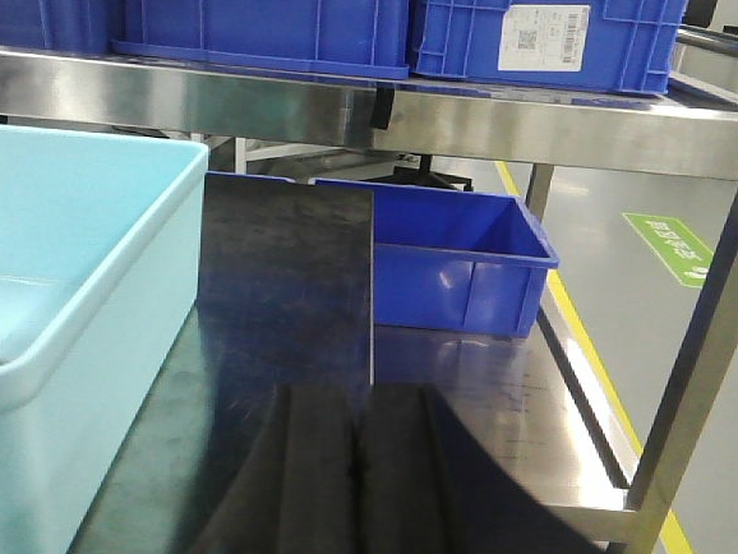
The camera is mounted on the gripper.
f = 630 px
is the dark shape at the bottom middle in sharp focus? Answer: no, it's blurry, while the things behind it look clearer.
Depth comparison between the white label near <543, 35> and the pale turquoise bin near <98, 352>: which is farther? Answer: the white label
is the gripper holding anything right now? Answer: nothing that can be seen
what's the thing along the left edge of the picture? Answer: it's a pale turquoise plastic bin, only partly in view.
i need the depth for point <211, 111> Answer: about 57.6 centimetres
